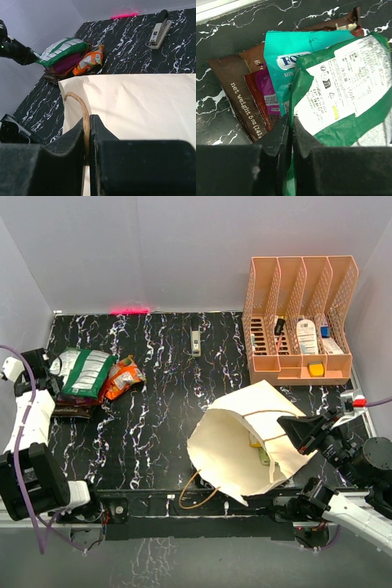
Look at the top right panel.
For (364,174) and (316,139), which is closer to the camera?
(364,174)

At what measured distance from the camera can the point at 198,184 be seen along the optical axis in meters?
0.029

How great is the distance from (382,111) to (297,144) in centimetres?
17.2

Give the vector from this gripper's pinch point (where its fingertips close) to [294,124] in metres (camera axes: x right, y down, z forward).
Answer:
(0.004, 0.000, -0.030)

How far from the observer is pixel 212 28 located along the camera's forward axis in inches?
8.61

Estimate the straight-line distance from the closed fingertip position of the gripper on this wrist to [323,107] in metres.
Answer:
0.035

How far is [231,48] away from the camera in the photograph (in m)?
0.231

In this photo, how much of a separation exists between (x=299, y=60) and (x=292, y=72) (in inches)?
0.48

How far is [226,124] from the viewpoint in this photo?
0.243 m

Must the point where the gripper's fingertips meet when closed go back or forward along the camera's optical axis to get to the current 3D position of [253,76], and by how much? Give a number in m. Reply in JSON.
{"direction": "forward", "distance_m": 0.051}

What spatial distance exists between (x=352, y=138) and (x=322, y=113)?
5.4 centimetres

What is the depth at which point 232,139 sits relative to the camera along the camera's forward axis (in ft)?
0.816

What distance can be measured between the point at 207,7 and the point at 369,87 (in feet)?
0.769

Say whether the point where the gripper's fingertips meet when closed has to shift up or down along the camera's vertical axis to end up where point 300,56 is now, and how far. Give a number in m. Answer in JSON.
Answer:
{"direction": "up", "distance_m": 0.058}

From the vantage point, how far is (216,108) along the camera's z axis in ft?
0.768

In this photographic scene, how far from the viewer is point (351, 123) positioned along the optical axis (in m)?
0.178

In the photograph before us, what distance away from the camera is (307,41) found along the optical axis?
156 mm

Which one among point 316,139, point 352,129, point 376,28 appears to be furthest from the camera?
point 376,28

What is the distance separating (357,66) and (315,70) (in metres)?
0.059

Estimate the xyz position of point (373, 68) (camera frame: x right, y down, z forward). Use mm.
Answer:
(99, -36, 199)

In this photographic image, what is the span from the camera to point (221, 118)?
23.8cm

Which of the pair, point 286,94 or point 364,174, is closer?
point 364,174

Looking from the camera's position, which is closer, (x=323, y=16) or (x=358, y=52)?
(x=358, y=52)

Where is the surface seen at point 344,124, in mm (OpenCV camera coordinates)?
(55, 28, 173)

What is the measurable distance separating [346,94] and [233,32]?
0.179m

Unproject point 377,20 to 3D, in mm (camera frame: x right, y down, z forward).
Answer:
(171, -159, 325)

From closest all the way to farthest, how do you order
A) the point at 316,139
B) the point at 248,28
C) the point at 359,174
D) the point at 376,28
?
the point at 359,174 → the point at 316,139 → the point at 248,28 → the point at 376,28
